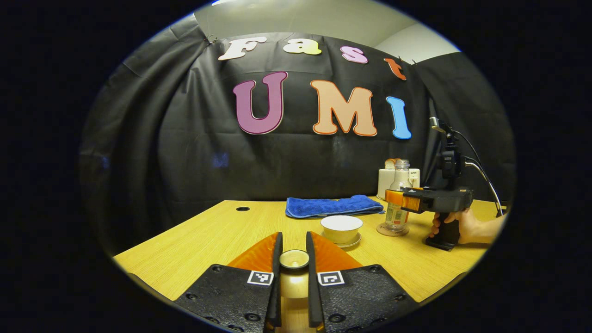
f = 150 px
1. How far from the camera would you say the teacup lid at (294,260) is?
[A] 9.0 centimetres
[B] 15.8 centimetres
A
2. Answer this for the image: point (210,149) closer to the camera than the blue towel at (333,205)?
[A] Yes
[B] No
B
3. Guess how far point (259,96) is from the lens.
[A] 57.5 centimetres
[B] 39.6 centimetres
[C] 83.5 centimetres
A
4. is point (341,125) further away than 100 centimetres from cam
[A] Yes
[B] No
B
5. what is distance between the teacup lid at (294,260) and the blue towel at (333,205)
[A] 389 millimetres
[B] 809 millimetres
A
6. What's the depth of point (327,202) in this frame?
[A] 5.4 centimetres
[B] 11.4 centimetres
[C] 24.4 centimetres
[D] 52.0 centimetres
D
